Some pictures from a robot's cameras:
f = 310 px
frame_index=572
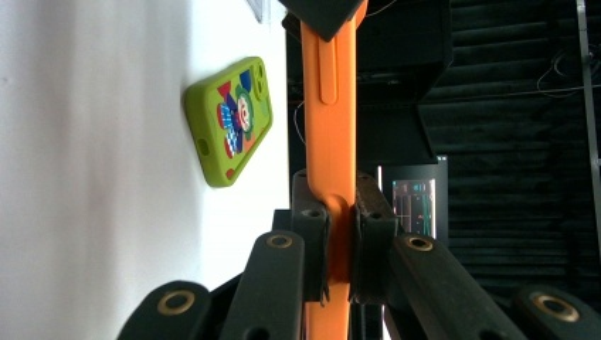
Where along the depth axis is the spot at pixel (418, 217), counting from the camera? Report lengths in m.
approximately 1.40 meters
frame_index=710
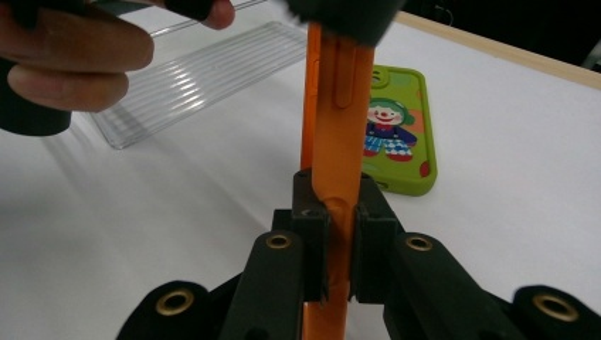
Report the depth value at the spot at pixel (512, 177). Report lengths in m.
approximately 0.22 meters
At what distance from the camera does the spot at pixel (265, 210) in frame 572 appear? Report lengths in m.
approximately 0.36 meters
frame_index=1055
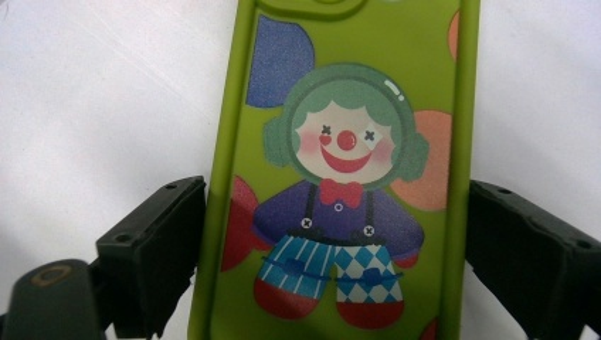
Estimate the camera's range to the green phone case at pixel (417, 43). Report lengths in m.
approximately 0.10 meters
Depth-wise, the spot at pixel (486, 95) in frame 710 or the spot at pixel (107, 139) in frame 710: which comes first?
the spot at pixel (107, 139) in frame 710
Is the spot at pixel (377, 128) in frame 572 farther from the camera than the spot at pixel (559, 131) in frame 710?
yes
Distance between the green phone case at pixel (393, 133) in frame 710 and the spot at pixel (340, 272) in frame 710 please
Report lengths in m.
approximately 0.18 meters
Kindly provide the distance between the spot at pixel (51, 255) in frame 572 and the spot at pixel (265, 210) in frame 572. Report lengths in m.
approximately 0.25 meters
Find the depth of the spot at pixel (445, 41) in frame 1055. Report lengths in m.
approximately 0.10 meters
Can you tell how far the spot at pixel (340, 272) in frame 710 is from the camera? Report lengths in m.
approximately 0.08 meters
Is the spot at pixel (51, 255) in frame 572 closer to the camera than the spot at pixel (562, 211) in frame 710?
yes
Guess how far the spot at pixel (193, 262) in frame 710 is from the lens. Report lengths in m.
approximately 0.18 meters
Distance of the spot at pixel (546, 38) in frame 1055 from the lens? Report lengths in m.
approximately 0.11 meters
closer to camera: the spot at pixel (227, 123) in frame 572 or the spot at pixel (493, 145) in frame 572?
the spot at pixel (227, 123) in frame 572
